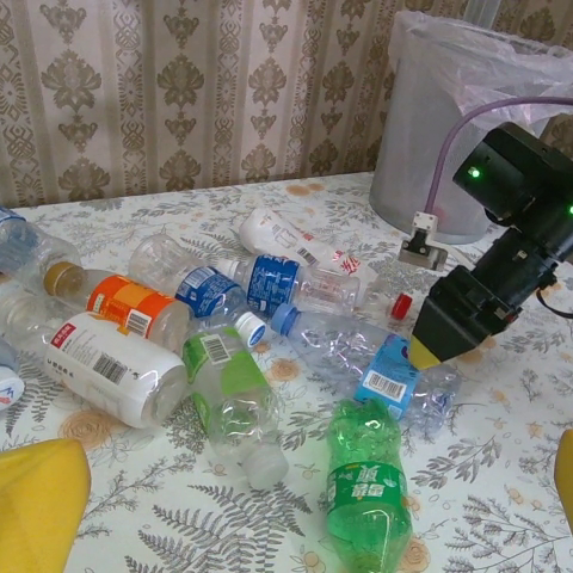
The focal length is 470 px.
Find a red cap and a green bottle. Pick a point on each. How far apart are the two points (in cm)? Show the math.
Red cap: at (402, 305), depth ≈ 55.9 cm
Green bottle: at (368, 516), depth ≈ 31.4 cm
Difference across the image ≈ 15.2 cm
Depth difference = 55.9 - 31.4 = 24.5 cm
Distance = √(difference across the image² + depth difference²) = √(15.2² + 24.5²) = 28.8 cm
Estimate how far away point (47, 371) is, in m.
0.391
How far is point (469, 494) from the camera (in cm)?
40.0
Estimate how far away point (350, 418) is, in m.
0.380
